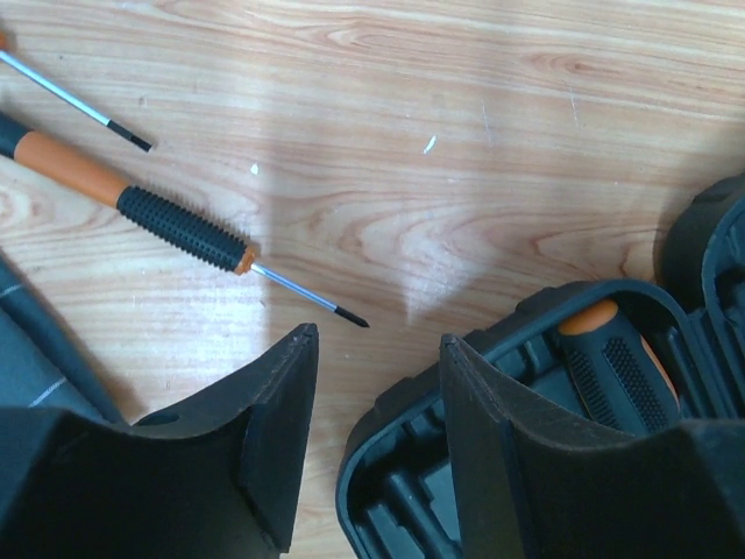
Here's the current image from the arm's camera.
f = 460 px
The screwdriver seen at (27, 146) is at a depth of 13.9 centimeters.
Relative to the jaws, the side-to-side position of the screwdriver seen at (27, 146) is 10.9 centimeters to the left.
I need to move sideways to line up with the case seen at (397, 511), and the move is 0.8 centimeters to the right.
The camera is separated from the case seen at (397, 511) by 16.7 centimeters.
